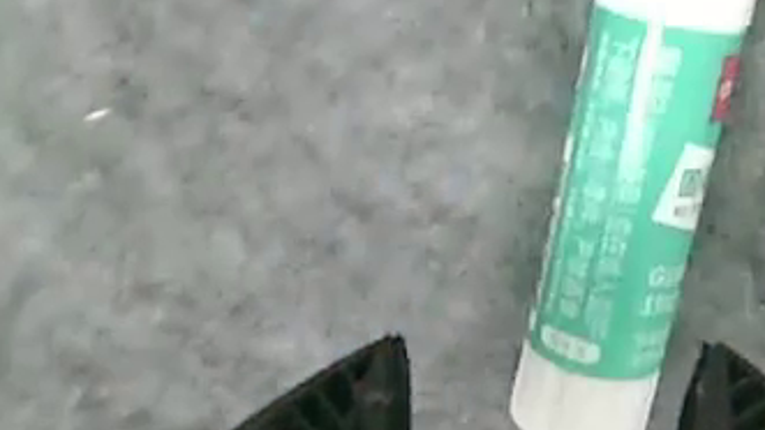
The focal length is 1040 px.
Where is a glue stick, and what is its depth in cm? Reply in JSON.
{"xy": [648, 142], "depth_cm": 13.6}
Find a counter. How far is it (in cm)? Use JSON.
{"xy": [91, 3], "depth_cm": 14.1}
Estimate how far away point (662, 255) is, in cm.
14.0
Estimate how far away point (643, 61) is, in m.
0.134
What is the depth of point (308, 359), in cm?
15.9
